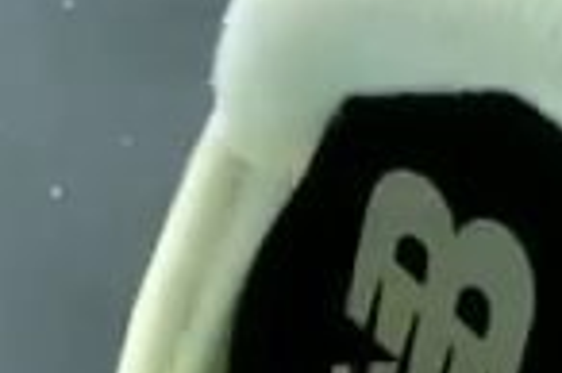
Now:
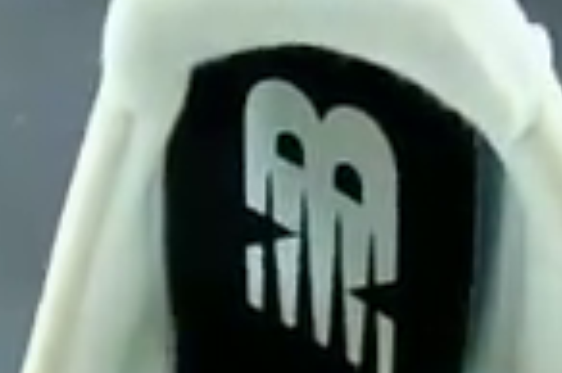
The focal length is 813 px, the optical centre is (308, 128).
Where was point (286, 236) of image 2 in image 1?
[384, 360]
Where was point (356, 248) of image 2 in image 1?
out of view
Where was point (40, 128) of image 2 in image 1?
[125, 155]
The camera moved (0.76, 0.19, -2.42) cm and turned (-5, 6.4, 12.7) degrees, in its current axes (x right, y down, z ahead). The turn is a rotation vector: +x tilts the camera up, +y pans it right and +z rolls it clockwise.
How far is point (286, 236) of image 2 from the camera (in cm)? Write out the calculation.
Match in image 1: (384, 360)
Lens distortion: too large to triangulate
Depth by eye ≈ 14.5 cm
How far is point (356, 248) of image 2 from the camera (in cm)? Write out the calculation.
Match in image 1: out of view, so can't triangulate
Depth by eye ≈ 14.4 cm
